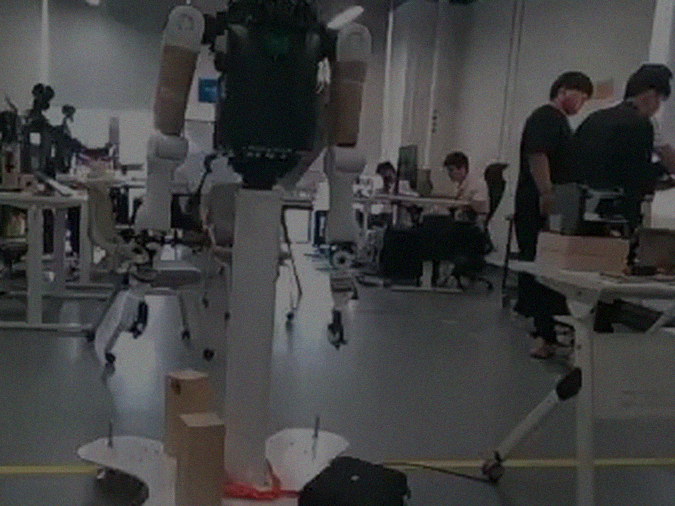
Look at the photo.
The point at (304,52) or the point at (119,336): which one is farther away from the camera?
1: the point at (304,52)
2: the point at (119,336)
2

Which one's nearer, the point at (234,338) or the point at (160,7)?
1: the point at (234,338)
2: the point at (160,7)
1

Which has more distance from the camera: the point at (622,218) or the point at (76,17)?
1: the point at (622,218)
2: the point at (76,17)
2

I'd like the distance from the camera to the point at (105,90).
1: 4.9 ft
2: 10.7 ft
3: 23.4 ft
3

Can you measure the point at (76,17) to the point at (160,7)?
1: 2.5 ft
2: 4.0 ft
1

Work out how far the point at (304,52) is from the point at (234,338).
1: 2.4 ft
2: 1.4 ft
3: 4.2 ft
1

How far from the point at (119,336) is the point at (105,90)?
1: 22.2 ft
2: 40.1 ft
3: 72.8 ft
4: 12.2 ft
4

